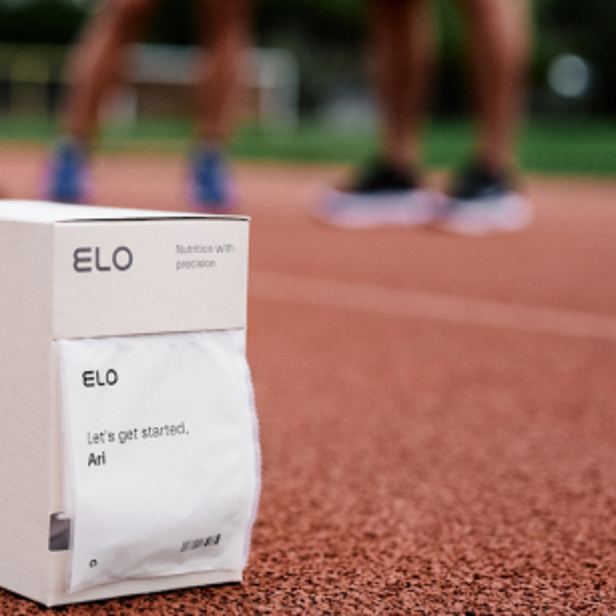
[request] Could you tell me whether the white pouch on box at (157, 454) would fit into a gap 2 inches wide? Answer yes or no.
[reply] No.
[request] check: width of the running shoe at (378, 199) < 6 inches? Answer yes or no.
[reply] Yes.
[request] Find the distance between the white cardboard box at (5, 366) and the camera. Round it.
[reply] 39 inches.
